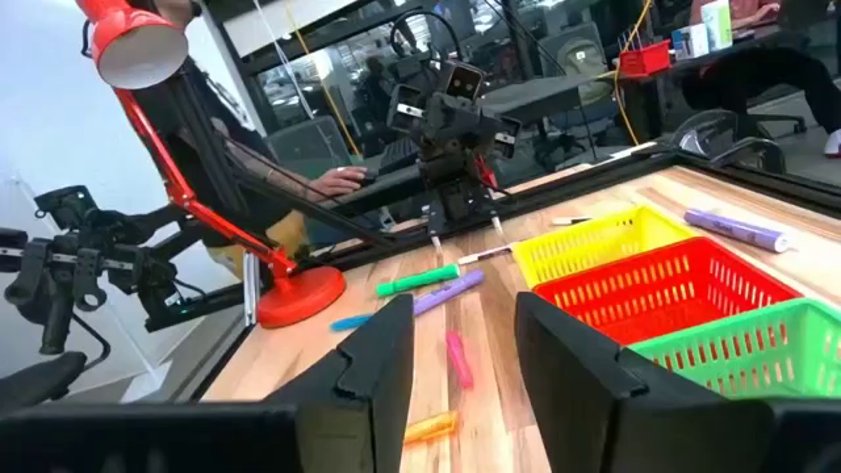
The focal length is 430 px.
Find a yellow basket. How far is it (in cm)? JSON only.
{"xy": [614, 237], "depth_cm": 46.9}
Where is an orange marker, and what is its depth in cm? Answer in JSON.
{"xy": [436, 426], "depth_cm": 33.6}
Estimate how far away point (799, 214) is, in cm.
44.1
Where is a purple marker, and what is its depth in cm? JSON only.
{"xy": [766, 238], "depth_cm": 39.9}
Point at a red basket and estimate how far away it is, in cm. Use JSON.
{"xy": [644, 61], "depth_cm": 220.8}
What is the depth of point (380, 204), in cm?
99.6
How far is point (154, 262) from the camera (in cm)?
78.7
